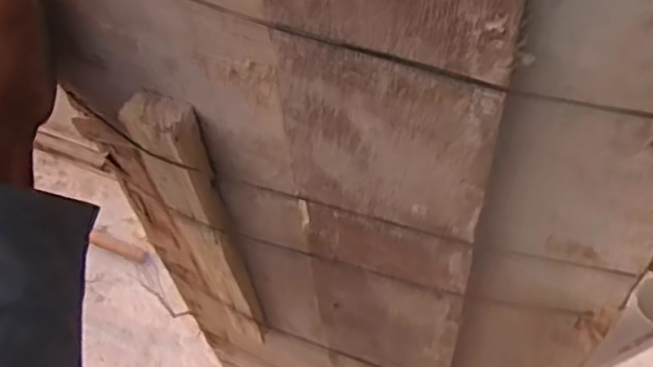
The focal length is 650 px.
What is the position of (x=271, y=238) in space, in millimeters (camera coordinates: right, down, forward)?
(-37, 37, 441)

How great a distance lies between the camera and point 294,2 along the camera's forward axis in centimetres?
24.4

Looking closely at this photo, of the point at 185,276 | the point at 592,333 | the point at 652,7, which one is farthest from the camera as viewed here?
the point at 185,276

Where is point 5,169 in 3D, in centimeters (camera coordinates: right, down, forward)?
(-16.4, -0.7, 33.3)

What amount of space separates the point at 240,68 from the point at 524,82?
135 millimetres

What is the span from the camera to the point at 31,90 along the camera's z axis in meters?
0.333

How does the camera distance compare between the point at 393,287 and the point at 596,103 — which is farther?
the point at 393,287

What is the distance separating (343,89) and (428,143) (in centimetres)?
4.4

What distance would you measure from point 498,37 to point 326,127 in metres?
0.101

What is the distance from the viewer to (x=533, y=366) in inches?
17.45

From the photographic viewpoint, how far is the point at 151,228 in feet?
1.748

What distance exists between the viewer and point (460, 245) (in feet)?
1.103

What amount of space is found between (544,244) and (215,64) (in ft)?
0.611

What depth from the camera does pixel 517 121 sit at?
0.265m

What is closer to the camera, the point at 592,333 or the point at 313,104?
the point at 313,104

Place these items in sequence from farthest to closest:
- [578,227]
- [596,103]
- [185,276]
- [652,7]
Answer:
[185,276], [578,227], [596,103], [652,7]

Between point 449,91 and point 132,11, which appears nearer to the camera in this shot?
point 449,91

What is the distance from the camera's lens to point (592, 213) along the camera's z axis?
294mm

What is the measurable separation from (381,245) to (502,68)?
0.518 ft

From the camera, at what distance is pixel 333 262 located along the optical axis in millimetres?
403

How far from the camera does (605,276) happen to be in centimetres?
32.7

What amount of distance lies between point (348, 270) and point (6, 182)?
199 millimetres

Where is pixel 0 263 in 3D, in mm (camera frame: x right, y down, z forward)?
(-165, 40, 330)
